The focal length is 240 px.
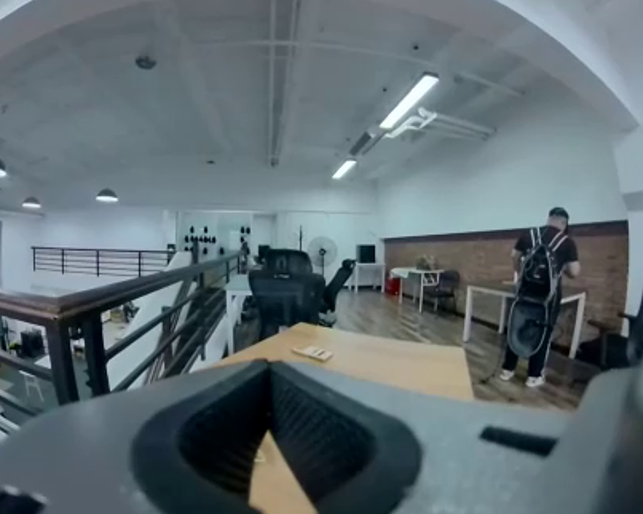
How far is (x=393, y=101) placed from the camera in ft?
10.75

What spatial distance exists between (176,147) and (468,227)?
574.1 centimetres

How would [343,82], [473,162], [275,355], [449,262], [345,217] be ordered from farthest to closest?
[345,217], [449,262], [473,162], [343,82], [275,355]

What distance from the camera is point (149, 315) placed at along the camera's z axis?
3.27 m

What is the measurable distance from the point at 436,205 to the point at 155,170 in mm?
5788

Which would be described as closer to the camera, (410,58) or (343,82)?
(410,58)

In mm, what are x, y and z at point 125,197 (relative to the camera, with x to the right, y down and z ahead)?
(-4216, -1286, 4039)

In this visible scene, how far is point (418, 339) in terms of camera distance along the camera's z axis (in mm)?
3023

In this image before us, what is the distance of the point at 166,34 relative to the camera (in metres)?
1.61

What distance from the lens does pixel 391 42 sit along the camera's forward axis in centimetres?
212.3

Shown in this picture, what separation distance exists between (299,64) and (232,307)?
2.88m

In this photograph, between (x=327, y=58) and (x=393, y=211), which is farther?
(x=393, y=211)

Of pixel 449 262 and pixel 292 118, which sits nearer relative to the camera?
pixel 292 118

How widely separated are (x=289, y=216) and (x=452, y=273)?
3.34 m

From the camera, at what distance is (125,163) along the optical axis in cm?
398.9

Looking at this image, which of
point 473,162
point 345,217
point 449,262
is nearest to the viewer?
point 473,162

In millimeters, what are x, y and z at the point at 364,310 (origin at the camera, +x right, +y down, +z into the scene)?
(779, 954, 4342)

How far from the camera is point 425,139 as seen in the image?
4096 millimetres

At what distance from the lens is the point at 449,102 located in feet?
9.89

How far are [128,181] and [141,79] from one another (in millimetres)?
2760

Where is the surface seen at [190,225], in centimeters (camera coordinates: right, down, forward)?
(-278.1, -65.6, 461.3)

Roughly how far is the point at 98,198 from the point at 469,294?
273.37 inches

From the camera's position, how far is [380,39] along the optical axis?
6.851 ft
